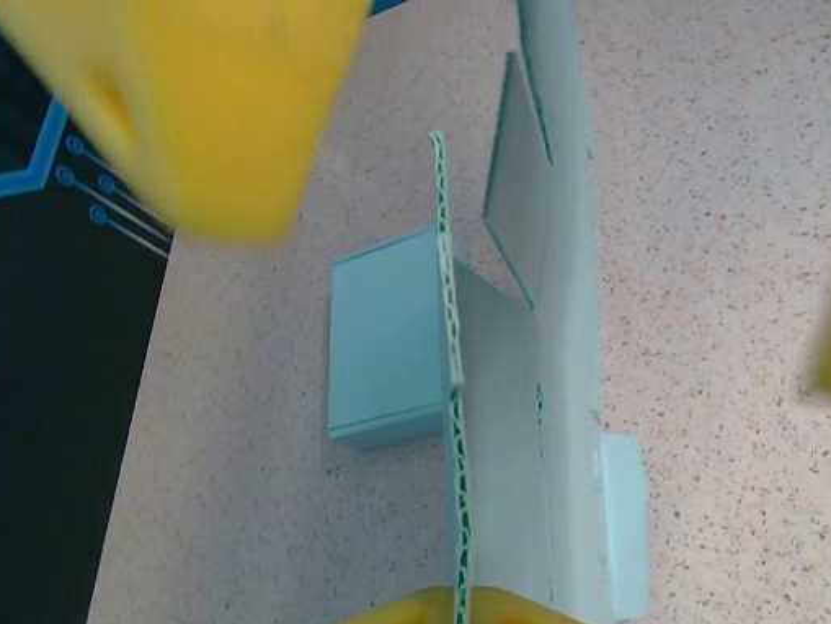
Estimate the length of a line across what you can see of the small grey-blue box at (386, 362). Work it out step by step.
True size ~ 15.7 cm
Opposite edges: (386, 242), (386, 445)
Size in pixels = 445 - 242 = 203 px
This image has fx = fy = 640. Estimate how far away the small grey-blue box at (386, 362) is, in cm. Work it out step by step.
Distance = focal length * true size / size in pixels = 640 * 15.7 / 203 = 49.5 cm
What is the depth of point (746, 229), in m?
0.41
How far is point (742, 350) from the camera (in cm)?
38.8
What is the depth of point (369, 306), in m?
0.48
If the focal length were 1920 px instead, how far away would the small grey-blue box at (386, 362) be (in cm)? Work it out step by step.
Distance = focal length * true size / size in pixels = 1920 * 15.7 / 203 = 148.5 cm
